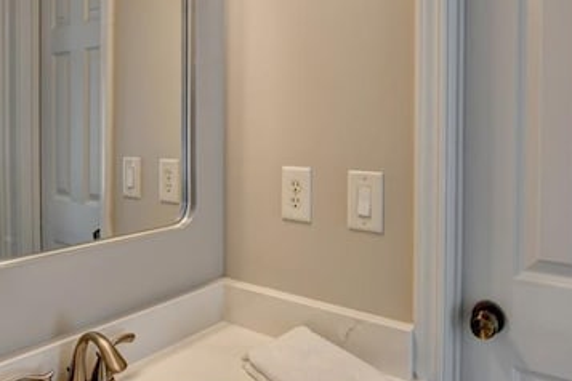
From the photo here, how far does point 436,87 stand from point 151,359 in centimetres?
81

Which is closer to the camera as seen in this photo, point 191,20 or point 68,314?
point 68,314

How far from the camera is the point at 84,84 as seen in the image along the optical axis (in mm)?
912

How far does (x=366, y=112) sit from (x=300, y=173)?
21cm

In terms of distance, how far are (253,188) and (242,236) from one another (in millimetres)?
129

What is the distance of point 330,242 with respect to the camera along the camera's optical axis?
99cm

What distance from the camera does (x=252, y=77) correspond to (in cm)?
108

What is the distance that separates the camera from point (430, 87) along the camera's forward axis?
2.63 feet

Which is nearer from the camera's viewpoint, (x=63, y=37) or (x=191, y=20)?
(x=63, y=37)

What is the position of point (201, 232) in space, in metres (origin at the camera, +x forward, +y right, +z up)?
(1.13, -0.20, -0.10)

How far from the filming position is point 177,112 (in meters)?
1.07

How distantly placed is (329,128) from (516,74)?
39cm

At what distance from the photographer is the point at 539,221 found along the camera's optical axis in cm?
79

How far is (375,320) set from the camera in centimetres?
92

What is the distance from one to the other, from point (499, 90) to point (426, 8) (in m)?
0.21

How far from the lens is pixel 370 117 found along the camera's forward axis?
0.90 metres

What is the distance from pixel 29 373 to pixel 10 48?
55cm

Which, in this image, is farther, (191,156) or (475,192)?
(191,156)

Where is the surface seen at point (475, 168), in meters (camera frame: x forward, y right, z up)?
(0.85, 0.38, 0.04)

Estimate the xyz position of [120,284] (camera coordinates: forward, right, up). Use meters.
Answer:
(0.97, -0.33, -0.19)

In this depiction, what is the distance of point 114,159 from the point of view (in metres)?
0.98
